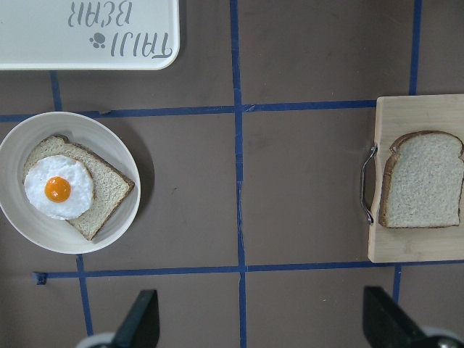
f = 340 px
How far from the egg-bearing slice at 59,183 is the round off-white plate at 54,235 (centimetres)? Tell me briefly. 8.5 cm or so.
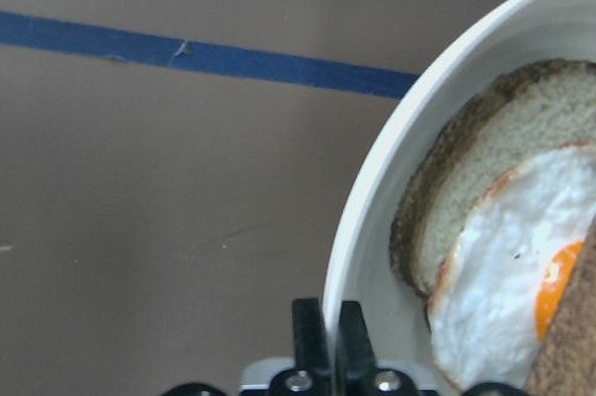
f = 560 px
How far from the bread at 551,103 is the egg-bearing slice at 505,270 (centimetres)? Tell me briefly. 5.7 cm or so.
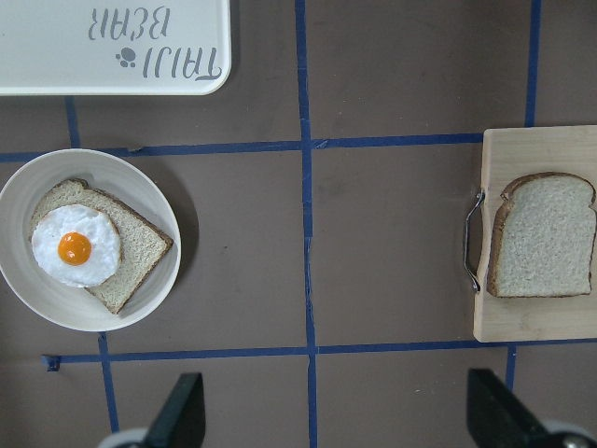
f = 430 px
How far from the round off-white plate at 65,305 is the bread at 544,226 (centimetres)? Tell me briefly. 52.7 cm or so.
